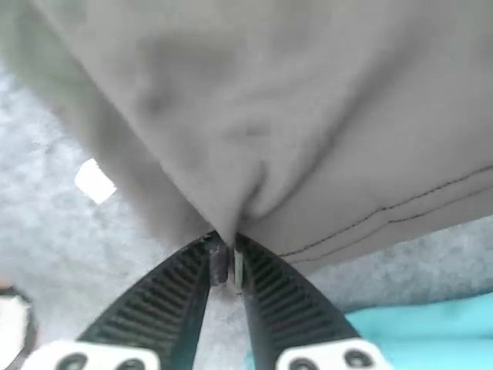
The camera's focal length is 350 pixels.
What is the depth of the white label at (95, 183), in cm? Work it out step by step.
True span ≈ 1.7 cm
Edges: (80, 168), (109, 197)
Span in the image = √((109 - 80)² + (197 - 168)²) = 41 px
Depth = focal length × true span / span in the image = 350 × 1.7 / 41 = 14.5 cm
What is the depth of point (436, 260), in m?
0.153
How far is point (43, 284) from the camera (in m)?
0.190
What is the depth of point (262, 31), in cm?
11.0
